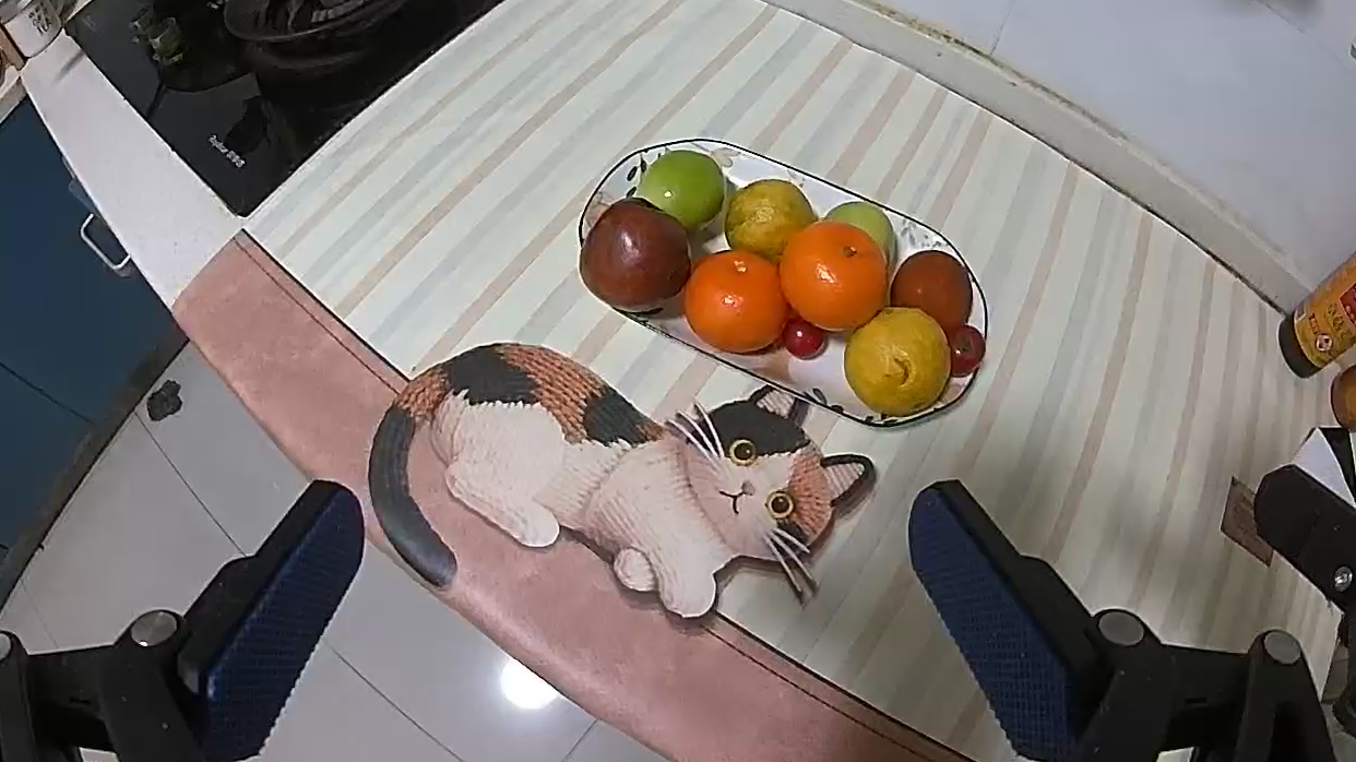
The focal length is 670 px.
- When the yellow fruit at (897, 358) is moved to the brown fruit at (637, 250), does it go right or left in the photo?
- Left
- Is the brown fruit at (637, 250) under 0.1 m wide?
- Yes
